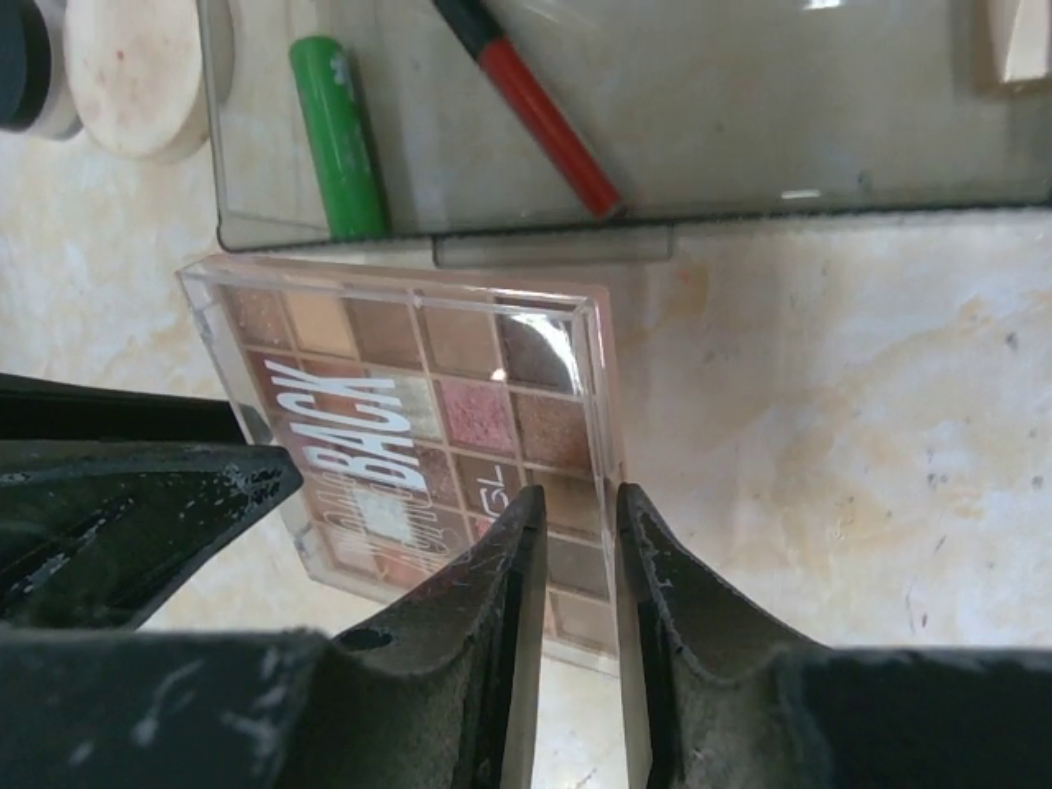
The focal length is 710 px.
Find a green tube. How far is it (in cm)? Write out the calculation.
Position in the image: (349, 188)
Opposite edges: (309, 145), (364, 132)
Apparent size = √((364 − 309)² + (145 − 132)²) = 57 px
Real size ≈ 1.9 cm
Distance = focal length × real size / apparent size = 710 × 1.9 / 57 = 23.7 cm
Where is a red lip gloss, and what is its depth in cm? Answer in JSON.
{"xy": [543, 114], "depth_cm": 21.3}
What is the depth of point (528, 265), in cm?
23.8
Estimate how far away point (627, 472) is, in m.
0.23
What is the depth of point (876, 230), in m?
0.19
